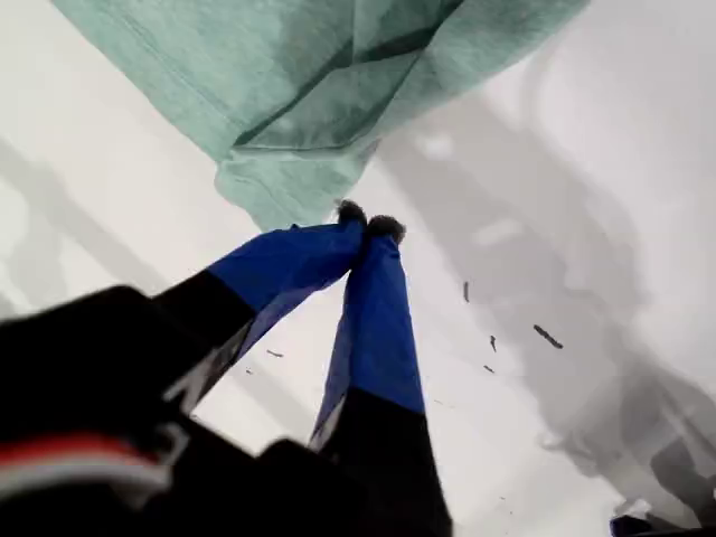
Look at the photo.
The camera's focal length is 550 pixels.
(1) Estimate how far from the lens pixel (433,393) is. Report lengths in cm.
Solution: Depth: 28.7 cm.
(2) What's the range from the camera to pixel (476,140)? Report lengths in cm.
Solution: Around 20.8 cm.
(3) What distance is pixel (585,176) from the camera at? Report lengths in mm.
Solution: Maybe 200 mm.
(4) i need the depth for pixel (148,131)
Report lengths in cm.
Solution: It's roughly 26.4 cm from the lens.
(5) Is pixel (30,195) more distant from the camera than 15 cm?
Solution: yes
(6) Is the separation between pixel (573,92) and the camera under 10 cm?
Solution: no
